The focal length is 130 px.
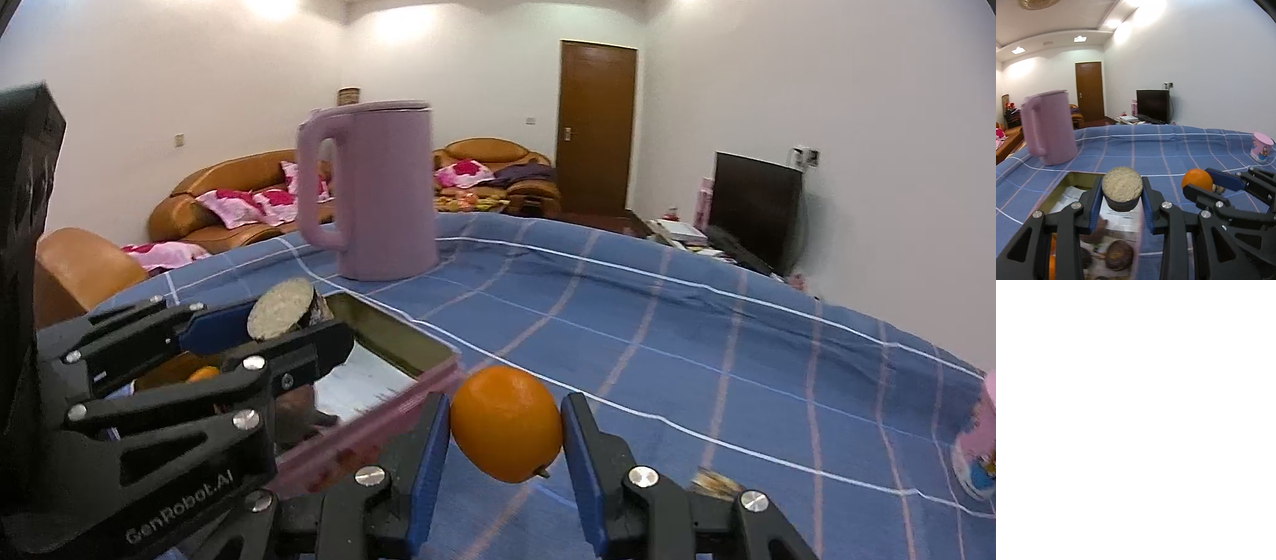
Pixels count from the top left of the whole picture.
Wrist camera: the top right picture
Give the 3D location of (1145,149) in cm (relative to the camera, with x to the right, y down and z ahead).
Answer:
(2.9, 2.9, 41.2)

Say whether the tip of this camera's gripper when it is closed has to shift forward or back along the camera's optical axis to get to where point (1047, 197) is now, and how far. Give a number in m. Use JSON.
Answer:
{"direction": "forward", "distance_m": 0.029}

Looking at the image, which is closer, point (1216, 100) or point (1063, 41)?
point (1216, 100)

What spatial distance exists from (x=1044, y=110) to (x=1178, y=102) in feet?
5.304

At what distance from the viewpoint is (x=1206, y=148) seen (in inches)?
16.15

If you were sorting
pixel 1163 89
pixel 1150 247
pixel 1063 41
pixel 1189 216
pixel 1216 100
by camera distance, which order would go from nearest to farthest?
1. pixel 1189 216
2. pixel 1150 247
3. pixel 1216 100
4. pixel 1163 89
5. pixel 1063 41

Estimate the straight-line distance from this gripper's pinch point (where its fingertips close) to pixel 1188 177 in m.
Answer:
0.076

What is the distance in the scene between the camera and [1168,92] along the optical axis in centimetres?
157.7

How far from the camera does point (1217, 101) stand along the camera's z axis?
111.4 cm

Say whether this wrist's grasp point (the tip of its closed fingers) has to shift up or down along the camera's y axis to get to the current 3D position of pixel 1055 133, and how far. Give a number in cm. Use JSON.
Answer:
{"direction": "up", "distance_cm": 6.3}

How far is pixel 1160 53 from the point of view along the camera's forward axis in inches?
64.33

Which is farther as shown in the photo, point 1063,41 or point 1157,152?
point 1063,41

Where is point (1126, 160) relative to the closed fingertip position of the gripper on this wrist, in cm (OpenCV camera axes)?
(-1.3, 1.5, 23.5)

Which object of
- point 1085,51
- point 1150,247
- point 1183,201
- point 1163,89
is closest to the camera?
point 1150,247

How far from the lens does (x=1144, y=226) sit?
168 millimetres

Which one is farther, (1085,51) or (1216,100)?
(1085,51)

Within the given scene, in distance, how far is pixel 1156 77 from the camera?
6.147ft

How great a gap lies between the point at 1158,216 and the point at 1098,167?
0.905 ft

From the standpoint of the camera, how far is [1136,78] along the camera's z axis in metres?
2.377

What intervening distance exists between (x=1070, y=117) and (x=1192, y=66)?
1.472m

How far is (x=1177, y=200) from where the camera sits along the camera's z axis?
22.0cm

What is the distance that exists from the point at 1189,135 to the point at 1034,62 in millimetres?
4687

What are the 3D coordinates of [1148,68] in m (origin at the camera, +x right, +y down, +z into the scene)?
(0.229, -1.216, 2.000)

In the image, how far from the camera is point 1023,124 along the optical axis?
0.226m

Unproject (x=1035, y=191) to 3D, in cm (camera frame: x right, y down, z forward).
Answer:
(-22.2, 11.3, 21.5)

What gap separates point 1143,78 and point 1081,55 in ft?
9.239

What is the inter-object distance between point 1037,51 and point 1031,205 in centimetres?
478.3
